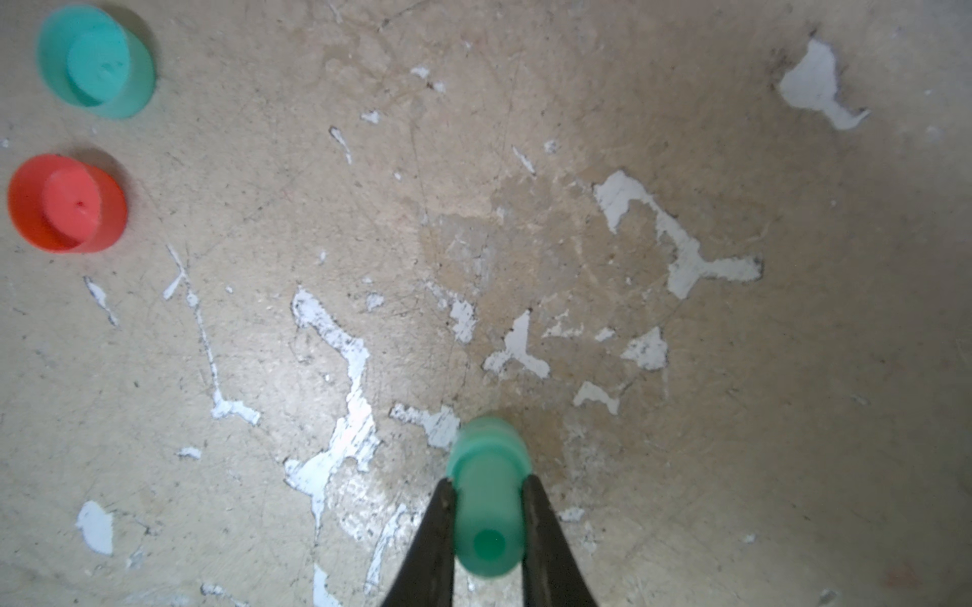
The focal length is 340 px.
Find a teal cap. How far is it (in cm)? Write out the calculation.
Pixel: (487, 469)
Endpoints: (489, 417), (489, 576)
Apparent span = 576 - 417 = 159 px
Real span ≈ 4.1 cm
Distance = focal length × real span / apparent span = 340 × 4.1 / 159 = 8.8 cm
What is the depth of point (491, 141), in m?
0.109
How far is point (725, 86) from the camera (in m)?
0.111
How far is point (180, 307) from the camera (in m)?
0.109
